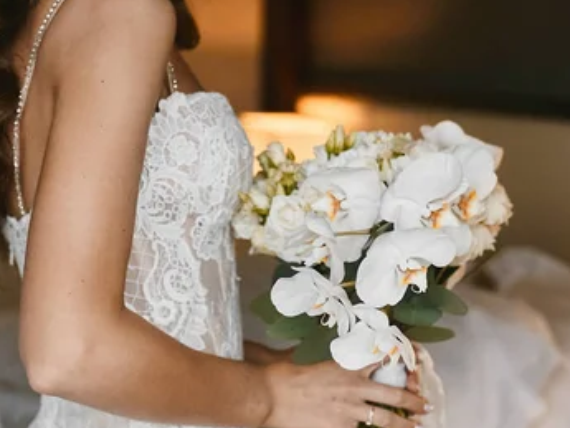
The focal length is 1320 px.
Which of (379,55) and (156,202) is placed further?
(379,55)

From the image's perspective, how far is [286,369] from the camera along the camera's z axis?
5.84ft

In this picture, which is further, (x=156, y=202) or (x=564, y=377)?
(x=564, y=377)

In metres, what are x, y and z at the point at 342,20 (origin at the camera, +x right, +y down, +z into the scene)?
(0.18, -0.59, 4.01)

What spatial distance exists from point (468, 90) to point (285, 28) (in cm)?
85

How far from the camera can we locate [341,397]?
178 centimetres

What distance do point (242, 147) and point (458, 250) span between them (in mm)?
321

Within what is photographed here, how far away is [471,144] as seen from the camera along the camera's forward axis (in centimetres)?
178

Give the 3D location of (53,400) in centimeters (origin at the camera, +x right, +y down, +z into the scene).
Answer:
(-31, 25, 181)

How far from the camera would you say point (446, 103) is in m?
3.57

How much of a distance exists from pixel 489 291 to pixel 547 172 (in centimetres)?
53

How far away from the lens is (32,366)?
1517 millimetres

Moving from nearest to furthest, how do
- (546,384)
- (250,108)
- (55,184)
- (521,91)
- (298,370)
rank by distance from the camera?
1. (55,184)
2. (298,370)
3. (546,384)
4. (521,91)
5. (250,108)

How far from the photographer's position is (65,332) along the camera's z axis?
4.93ft

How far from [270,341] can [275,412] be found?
1108 mm

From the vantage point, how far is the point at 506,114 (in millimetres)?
3363

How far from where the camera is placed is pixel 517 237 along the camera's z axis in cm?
332

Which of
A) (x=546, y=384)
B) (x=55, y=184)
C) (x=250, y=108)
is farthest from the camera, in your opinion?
(x=250, y=108)

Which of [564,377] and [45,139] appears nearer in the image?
[45,139]

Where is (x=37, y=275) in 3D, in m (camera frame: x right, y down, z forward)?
(-0.28, 0.07, 1.50)

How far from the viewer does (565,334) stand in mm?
2662

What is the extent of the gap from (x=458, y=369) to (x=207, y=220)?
0.98 m

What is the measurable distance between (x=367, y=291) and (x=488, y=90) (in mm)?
1915
